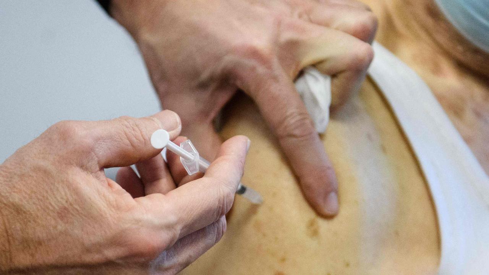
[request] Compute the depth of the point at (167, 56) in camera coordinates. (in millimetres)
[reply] 359
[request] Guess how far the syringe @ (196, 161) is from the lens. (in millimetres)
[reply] 276
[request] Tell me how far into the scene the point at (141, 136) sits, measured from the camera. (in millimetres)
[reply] 261
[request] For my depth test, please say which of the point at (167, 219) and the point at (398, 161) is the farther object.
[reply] point at (398, 161)
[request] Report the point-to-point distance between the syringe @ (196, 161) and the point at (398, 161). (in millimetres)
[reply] 162
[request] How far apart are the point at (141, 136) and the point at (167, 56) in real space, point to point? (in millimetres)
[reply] 114
